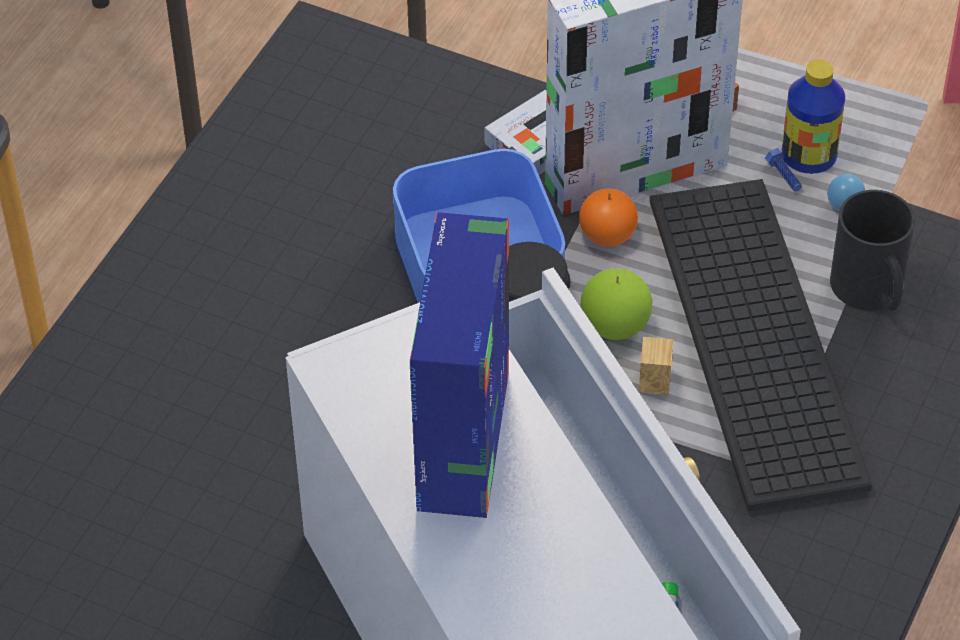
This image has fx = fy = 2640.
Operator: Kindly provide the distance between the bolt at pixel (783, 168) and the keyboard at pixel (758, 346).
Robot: Taking depth into account, the bolt at pixel (783, 168) and the keyboard at pixel (758, 346) are 0.26 meters apart.
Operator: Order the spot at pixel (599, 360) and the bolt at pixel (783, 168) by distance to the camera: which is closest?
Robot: In the depth comparison of the spot at pixel (599, 360) and the bolt at pixel (783, 168), the closer one is the spot at pixel (599, 360).
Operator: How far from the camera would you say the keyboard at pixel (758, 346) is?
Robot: The camera is separated from the keyboard at pixel (758, 346) by 2.80 meters.
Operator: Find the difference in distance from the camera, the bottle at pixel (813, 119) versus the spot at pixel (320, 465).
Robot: Relative to the spot at pixel (320, 465), the bottle at pixel (813, 119) is further back by 0.44 meters.
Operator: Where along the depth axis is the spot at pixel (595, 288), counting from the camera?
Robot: The range from the camera to the spot at pixel (595, 288) is 2.79 meters.
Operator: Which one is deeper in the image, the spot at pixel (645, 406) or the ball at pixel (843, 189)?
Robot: Looking at the ball at pixel (843, 189) and the spot at pixel (645, 406), the one further back is the ball at pixel (843, 189).
